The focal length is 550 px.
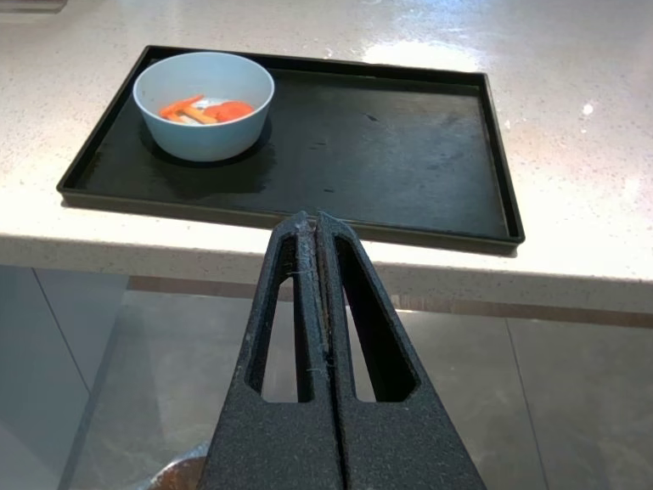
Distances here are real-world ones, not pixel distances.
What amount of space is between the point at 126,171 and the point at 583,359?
4.078 feet

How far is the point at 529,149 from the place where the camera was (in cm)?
54.2

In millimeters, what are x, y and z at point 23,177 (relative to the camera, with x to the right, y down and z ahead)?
(-258, -58, 446)

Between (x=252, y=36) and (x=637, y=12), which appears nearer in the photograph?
(x=252, y=36)

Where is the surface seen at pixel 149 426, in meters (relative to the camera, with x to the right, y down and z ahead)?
(-0.376, 0.387, 1.128)

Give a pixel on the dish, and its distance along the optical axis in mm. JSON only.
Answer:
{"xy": [203, 106], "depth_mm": 512}

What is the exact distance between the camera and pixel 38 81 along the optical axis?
0.55 m

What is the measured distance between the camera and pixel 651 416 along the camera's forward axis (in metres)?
1.28

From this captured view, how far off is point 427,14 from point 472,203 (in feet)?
1.21

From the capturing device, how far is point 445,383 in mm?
1283

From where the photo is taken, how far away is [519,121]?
57.3 cm

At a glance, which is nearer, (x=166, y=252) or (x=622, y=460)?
(x=166, y=252)

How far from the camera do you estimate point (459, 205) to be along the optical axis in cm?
46.5

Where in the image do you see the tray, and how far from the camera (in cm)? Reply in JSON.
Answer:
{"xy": [399, 151], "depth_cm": 51.1}

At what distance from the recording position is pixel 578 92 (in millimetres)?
621

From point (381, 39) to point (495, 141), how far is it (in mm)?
234

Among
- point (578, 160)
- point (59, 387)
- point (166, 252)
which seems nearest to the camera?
point (166, 252)

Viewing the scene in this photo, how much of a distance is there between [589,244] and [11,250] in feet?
1.49

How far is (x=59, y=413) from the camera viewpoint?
2.979ft
